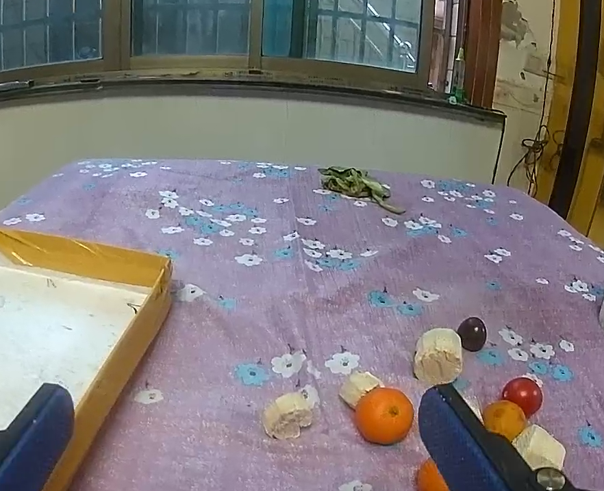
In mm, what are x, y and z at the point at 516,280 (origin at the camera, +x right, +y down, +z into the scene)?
(254, 38, 450)

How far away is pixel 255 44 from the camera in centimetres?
129.9

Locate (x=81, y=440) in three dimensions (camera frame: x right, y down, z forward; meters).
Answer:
(-0.114, 0.103, 0.182)

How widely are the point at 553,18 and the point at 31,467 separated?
178.9cm

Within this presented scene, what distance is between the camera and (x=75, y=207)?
50.0cm

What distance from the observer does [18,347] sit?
25.6 centimetres

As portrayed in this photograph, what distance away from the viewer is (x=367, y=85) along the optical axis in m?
1.374

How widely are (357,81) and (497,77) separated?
1.743ft

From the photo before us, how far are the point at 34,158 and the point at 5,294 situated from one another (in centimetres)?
119.8

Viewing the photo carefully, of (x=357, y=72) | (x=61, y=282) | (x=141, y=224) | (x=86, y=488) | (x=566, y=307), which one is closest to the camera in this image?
(x=86, y=488)

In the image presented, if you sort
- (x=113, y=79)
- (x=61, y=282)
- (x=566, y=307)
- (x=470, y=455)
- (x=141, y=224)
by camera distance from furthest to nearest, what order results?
(x=113, y=79)
(x=141, y=224)
(x=566, y=307)
(x=61, y=282)
(x=470, y=455)

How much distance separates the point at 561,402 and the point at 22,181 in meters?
1.606

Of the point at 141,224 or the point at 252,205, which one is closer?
the point at 141,224

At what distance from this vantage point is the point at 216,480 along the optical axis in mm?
199

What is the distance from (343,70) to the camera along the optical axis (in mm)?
1381

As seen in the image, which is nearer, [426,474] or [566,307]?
[426,474]

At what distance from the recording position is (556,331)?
1.189 ft

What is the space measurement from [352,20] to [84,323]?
1.468m

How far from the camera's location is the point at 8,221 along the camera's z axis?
1.458ft

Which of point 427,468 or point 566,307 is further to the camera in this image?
point 566,307

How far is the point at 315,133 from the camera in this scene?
4.414ft

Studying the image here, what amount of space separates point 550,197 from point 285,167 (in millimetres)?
1244

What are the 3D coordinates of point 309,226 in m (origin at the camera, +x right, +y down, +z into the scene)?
(0.010, -0.024, 0.521)
